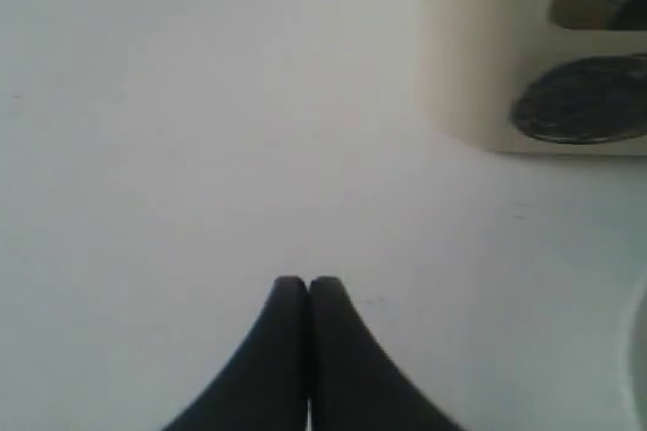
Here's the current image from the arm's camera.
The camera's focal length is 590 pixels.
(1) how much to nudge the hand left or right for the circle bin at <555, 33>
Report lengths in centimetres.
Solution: Right 8.4 centimetres
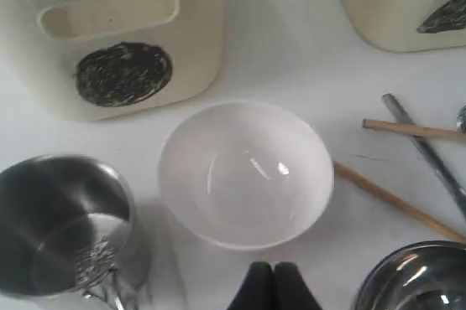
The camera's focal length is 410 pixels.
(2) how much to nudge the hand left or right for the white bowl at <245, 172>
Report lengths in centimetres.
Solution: Left 1.9 centimetres
